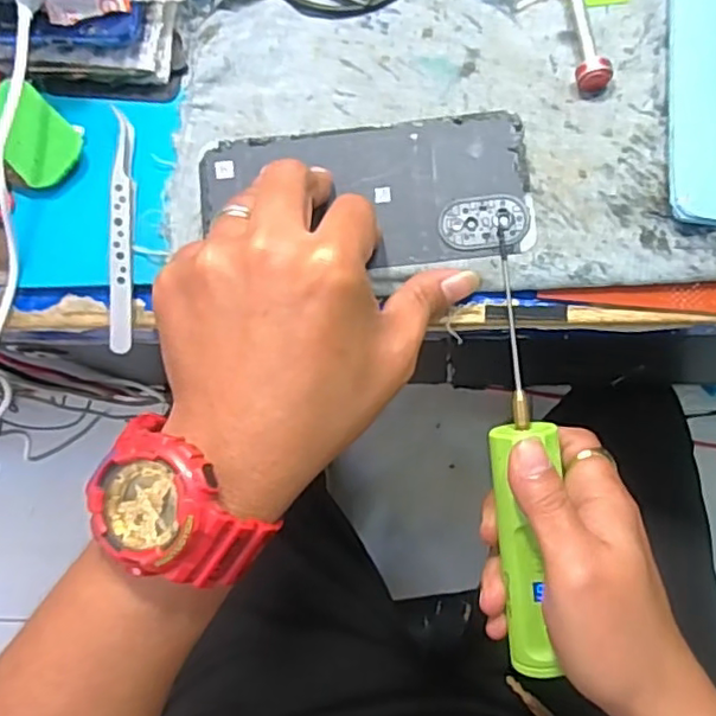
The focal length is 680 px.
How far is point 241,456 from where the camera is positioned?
263 millimetres

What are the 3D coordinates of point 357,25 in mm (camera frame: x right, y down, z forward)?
(1, -170, 356)

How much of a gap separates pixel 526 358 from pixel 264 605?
316 millimetres

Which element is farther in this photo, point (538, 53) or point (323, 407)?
point (538, 53)

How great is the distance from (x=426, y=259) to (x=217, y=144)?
0.397 ft

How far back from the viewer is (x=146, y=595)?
0.264 meters

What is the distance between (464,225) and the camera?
328 mm

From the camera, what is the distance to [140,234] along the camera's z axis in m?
0.353

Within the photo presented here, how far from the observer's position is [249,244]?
26.3cm

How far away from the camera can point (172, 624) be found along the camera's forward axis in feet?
0.895

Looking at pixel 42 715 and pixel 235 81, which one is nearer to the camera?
pixel 42 715

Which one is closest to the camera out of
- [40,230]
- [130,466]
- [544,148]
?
[130,466]

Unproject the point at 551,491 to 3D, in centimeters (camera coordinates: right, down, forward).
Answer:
(8.6, 5.9, 29.3)

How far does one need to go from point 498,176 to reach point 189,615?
23.7 centimetres

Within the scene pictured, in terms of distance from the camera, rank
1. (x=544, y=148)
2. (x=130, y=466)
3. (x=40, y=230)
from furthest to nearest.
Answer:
(x=40, y=230) > (x=544, y=148) > (x=130, y=466)

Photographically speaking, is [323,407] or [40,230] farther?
[40,230]

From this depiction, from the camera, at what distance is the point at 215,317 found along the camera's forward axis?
266 mm

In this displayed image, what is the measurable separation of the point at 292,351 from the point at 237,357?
0.021 meters

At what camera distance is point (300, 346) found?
25.9cm

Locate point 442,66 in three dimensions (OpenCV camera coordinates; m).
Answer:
(0.044, -0.147, 0.345)

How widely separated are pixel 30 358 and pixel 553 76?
0.328m

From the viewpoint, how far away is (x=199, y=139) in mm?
356

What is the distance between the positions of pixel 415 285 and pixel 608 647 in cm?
17.6
